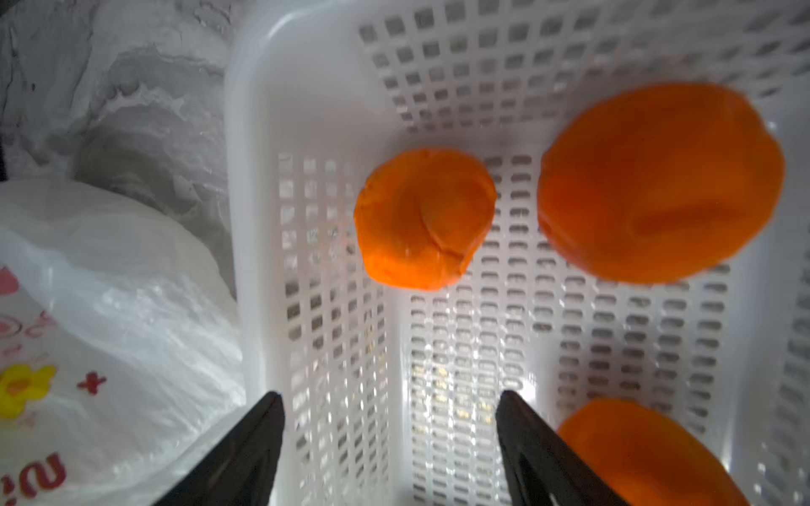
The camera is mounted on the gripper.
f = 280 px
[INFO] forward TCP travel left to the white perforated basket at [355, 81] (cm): 8.2
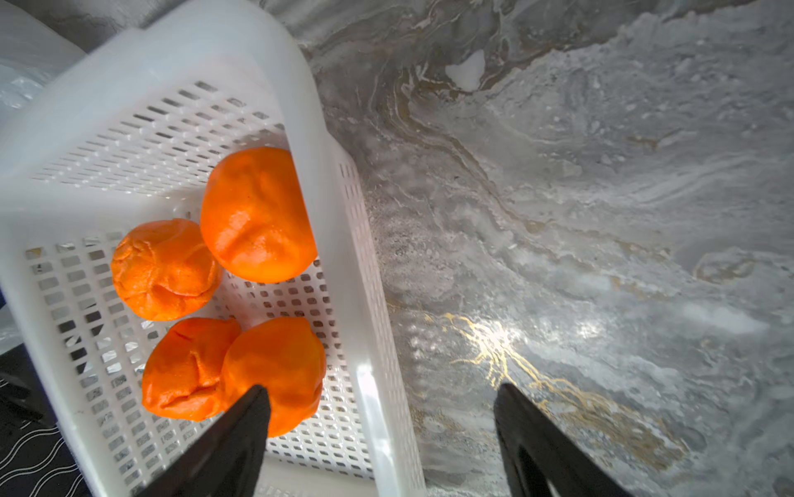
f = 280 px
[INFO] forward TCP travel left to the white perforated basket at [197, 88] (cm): 5.9
